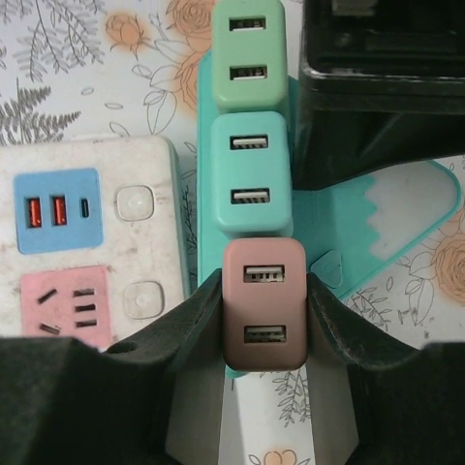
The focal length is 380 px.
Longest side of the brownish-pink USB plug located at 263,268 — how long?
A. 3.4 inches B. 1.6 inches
B.
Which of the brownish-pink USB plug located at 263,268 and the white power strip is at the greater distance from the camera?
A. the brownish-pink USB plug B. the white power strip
B.
